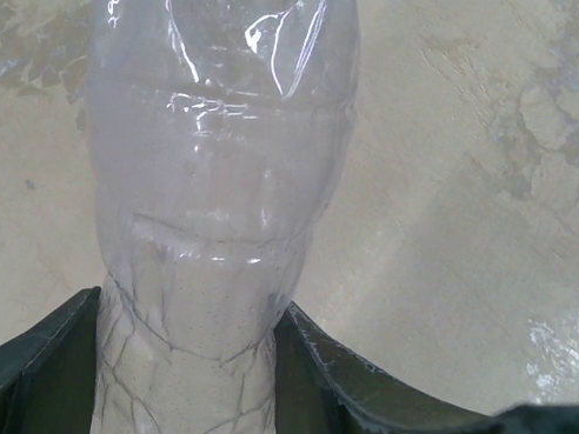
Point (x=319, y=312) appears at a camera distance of thirty-one centimetres.
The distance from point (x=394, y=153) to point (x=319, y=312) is eleven centimetres.
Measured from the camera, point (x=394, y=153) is thirty-four centimetres away.
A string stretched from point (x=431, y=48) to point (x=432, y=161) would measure eight centimetres.
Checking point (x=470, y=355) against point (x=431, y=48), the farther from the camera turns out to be point (x=431, y=48).
